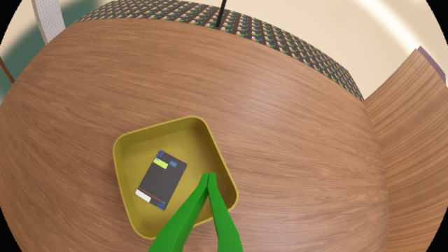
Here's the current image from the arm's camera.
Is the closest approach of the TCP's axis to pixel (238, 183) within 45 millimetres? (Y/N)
N

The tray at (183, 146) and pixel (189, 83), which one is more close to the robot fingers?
The tray

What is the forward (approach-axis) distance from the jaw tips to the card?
69 millimetres

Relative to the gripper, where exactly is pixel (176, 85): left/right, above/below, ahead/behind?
92 millimetres to the left, 98 millimetres up, 204 millimetres forward

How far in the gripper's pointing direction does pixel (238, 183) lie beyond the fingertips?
99 millimetres

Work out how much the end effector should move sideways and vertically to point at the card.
85 millimetres to the left, 52 millimetres down

